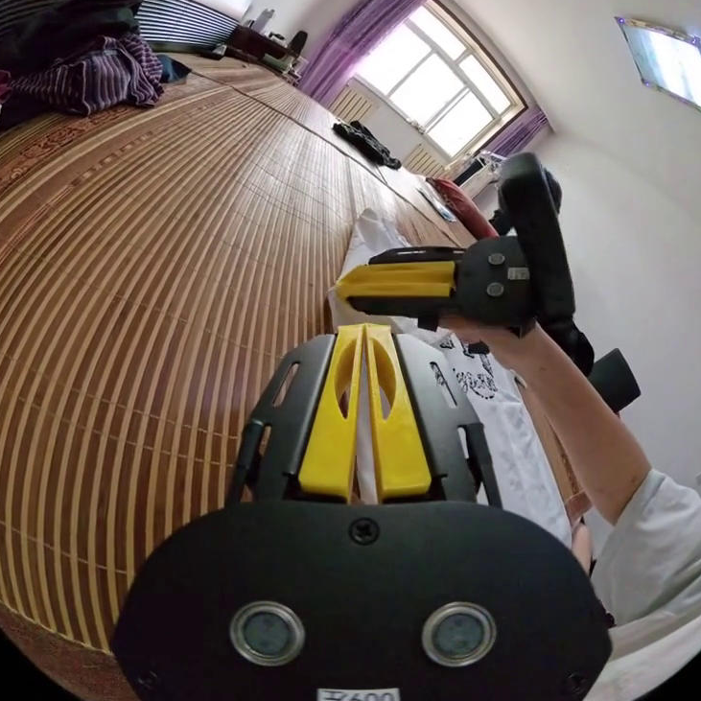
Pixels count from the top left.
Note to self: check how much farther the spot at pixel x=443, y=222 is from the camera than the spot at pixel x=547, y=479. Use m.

1.06 meters

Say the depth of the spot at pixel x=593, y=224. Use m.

3.46 meters

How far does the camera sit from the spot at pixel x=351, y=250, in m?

0.68 meters

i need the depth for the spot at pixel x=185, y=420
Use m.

0.26 meters

